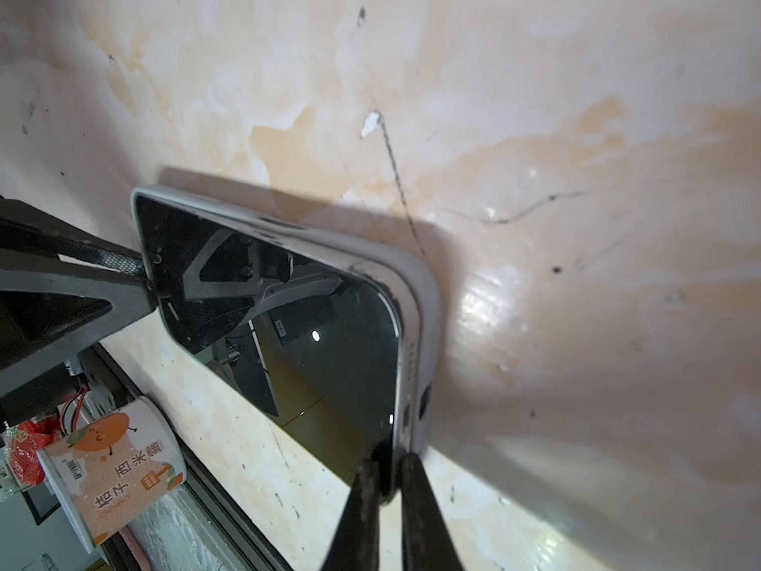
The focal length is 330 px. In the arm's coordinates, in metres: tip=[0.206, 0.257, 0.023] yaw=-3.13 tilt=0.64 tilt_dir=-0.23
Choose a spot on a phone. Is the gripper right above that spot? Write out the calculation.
Phone: at (305, 311)
Where the gripper would land: (413, 439)
Gap right in the picture ≈ -0.032 m
Gap up in the picture ≈ 0.038 m
Picture right, in the arm's axes = (cos(yaw), sin(yaw)) = (cos(-3.13), sin(-3.13)) = (-1.000, -0.012)
Picture up, in the arm's axes = (-sin(yaw), cos(yaw)) = (0.012, -1.000)
Move = gap right × picture right + gap up × picture up = -0.032 × (-1.000, -0.012) + 0.038 × (0.012, -1.000) = (0.032, -0.038) m
Target = tip + move = (0.206, 0.257) + (0.032, -0.038) = (0.238, 0.219) m
Distance to move = √(0.032² + (-0.038)²) = 0.050 m
Lined up (within 0.02 m)? 0.050 ≥ 0.02, so no
